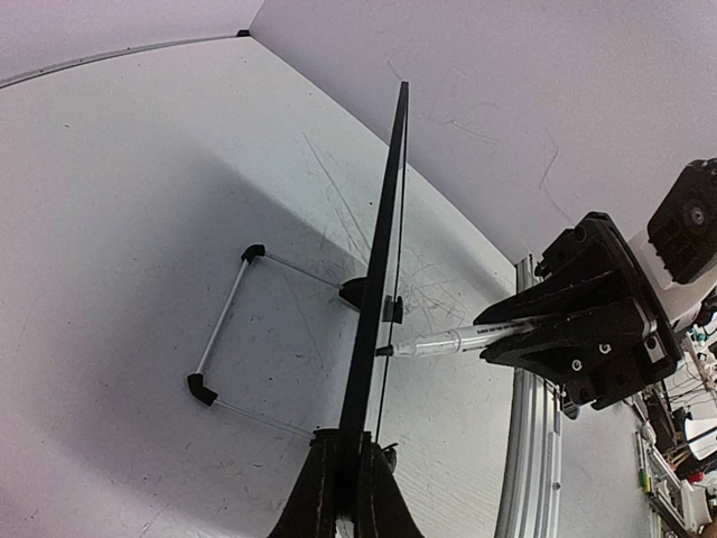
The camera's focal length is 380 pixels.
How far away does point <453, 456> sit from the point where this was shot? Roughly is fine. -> 0.35 m
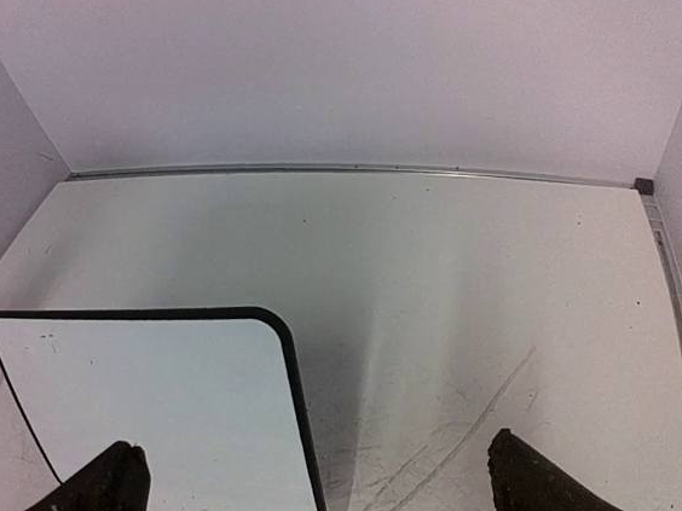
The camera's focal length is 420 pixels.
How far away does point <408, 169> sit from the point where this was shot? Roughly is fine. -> 0.60 m
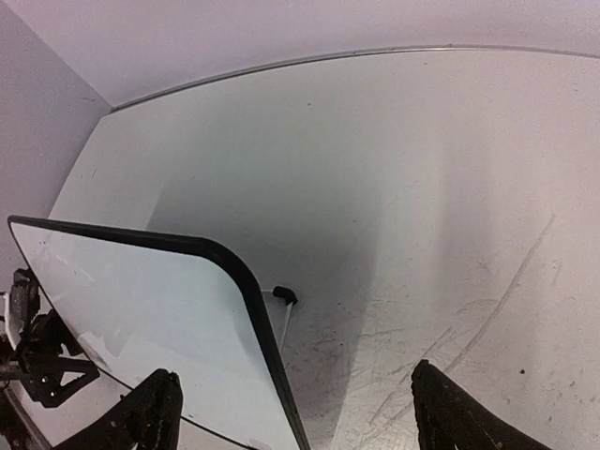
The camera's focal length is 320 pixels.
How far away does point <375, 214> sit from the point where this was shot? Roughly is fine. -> 0.31 m
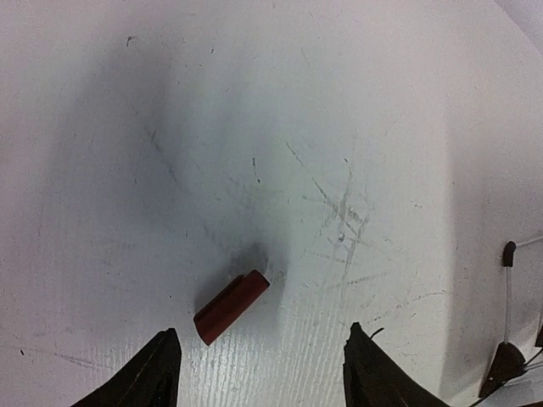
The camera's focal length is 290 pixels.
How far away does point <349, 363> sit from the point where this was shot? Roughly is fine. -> 0.09 m
